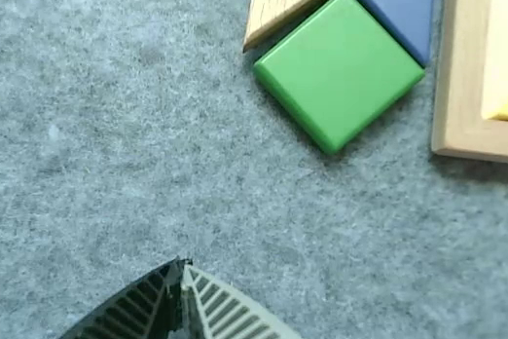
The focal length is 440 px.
Prompt: Would the gripper, opening to 8cm, be too small for the green square?
(A) No
(B) Yes
Response: (A) No

Prompt: which way should the green square move sideways to be horizontally centered in the image? select one please.
(A) left
(B) right
Response: (A) left

